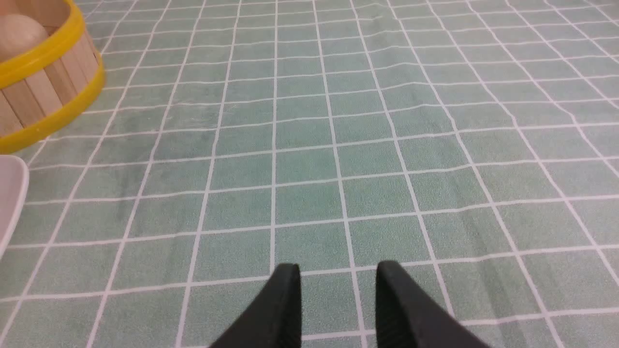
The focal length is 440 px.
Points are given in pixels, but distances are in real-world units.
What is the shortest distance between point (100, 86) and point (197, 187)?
0.192m

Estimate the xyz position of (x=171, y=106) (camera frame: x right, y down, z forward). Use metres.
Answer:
(-0.135, -0.069, 0.404)

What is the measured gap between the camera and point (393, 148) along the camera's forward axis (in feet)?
1.118

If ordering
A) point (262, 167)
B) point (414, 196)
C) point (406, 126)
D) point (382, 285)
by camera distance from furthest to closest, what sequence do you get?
1. point (406, 126)
2. point (262, 167)
3. point (414, 196)
4. point (382, 285)

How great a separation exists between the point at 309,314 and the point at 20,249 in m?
0.195

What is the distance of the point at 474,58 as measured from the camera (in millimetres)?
439

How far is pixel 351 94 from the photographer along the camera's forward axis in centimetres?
40.3

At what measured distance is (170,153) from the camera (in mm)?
352

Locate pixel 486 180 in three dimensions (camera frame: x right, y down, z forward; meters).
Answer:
(0.117, -0.001, 0.308)

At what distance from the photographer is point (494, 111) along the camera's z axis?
369 millimetres

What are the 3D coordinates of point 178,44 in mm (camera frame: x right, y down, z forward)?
(-160, -158, 503)

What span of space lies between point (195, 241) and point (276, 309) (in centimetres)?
20.6

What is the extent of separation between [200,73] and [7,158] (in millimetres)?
194

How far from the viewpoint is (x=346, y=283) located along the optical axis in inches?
9.91

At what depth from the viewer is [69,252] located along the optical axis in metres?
0.281

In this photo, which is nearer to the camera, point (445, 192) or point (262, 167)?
point (445, 192)

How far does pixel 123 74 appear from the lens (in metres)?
0.455

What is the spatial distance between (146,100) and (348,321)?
29.5cm

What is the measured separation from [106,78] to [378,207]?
326 mm

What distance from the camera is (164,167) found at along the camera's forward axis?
33.9 cm

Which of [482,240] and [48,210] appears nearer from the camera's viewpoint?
[482,240]

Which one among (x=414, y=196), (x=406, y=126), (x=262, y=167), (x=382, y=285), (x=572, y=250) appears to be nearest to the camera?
(x=382, y=285)

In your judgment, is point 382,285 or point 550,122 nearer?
point 382,285
